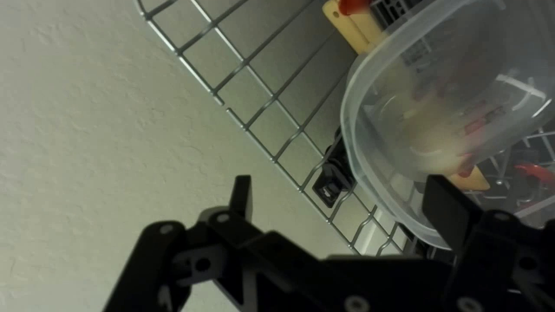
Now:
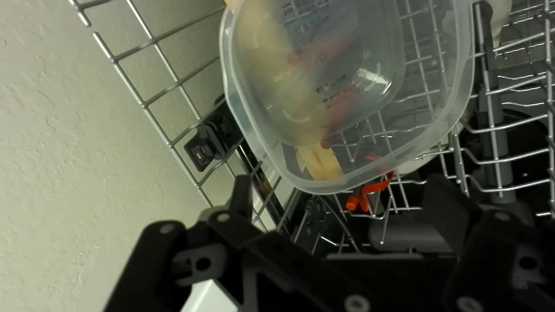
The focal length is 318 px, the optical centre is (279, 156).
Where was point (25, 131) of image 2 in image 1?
[186, 181]
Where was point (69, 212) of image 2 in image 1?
hidden
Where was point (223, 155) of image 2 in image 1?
[349, 187]
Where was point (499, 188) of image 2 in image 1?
out of view
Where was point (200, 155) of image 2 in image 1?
[328, 193]
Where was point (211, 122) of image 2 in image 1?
[334, 159]
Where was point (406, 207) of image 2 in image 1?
out of view
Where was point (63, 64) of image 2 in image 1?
[203, 117]
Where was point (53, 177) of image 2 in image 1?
hidden
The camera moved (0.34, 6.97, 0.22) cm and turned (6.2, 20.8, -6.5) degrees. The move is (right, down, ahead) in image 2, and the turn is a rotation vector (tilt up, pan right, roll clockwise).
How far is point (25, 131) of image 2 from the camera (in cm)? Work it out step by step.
Match in image 1: (186, 181)
Lens distortion: small
Corrected for the turn = (186, 181) rotated by (-6.2, -20.8, 6.5) degrees = (31, 205)
Disparity in y = 205 - 131 = 74 px
Pixels from centre = 205 - 156 = 49 px
Depth = (focal length · move down - pixels from centre · move ahead) / disparity = (318 · 6.97 - 49 · 0.22) / 74 = (2216.46 - 10.78) / 74 = 2205.68 / 74 = 29.8 cm
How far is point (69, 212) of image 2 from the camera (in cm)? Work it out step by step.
Match in image 1: hidden, so can't triangulate
Depth by eye ≈ 32.2 cm
